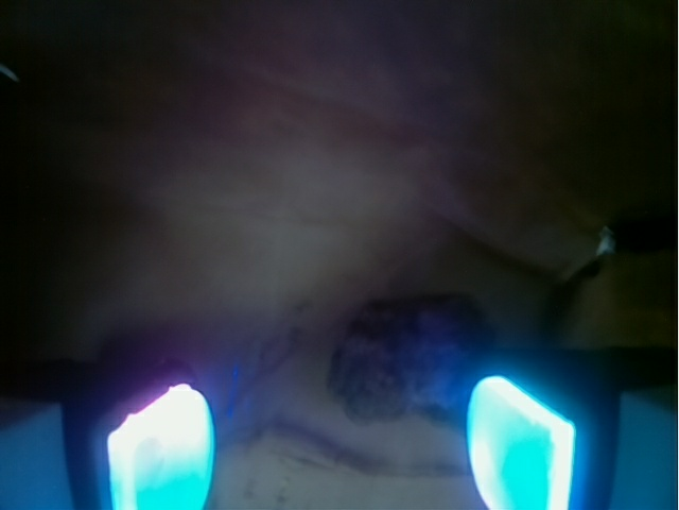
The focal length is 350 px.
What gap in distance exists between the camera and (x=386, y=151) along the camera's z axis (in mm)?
115

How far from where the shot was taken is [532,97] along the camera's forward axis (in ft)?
0.378

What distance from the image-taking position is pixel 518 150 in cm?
11.6

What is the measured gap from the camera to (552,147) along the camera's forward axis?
4.55 inches

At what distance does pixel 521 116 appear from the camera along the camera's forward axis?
116 millimetres

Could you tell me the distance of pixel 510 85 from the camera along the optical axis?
0.115 meters
